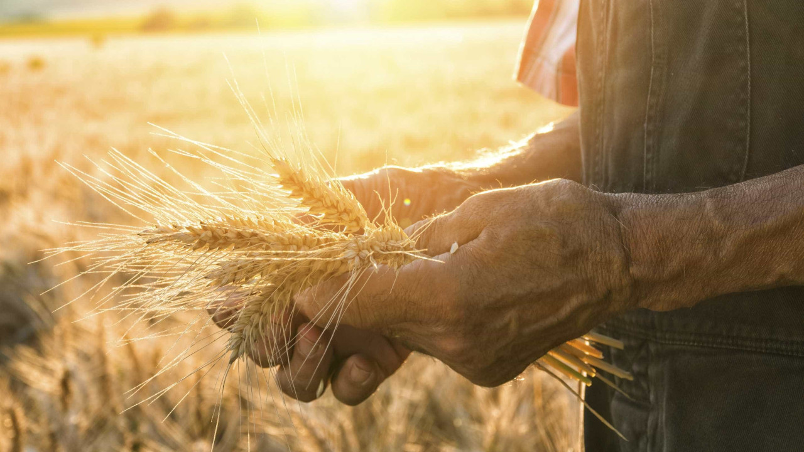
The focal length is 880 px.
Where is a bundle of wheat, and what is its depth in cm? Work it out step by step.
Pixel: (251, 248)
Edges: (82, 223), (620, 344)
Size in the image = sqrt((620 - 82)^2 + (344 - 223)^2) = 551 px
Real size ≈ 29.0 cm
Distance = focal length * real size / size in the image = 880 * 29.0 / 551 = 46.3 cm
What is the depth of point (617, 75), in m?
0.48
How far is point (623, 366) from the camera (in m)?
0.51
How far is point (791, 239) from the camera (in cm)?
40.9
